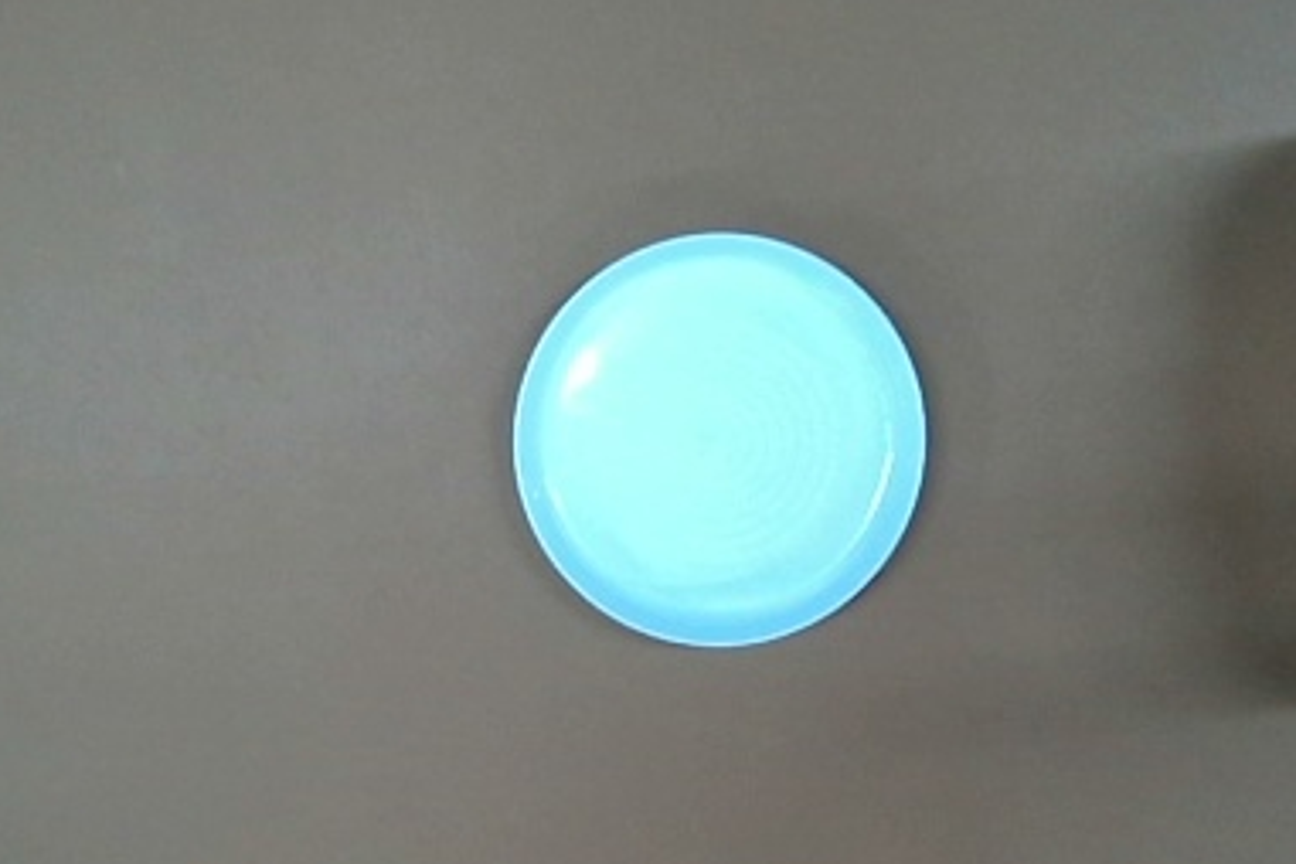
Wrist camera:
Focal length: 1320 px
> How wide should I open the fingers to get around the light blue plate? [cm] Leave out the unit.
18.6
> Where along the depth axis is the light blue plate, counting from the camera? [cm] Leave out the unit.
60.5
